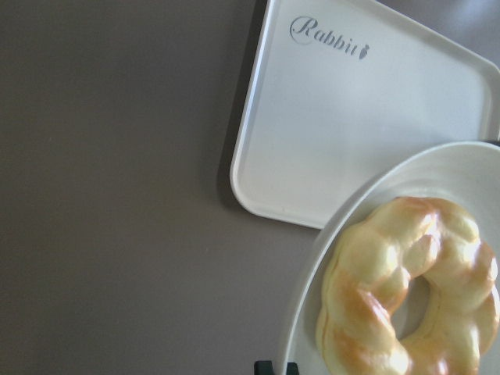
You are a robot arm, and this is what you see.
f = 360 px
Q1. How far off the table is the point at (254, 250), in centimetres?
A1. about 0.0 cm

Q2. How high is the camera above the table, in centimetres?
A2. about 29.9 cm

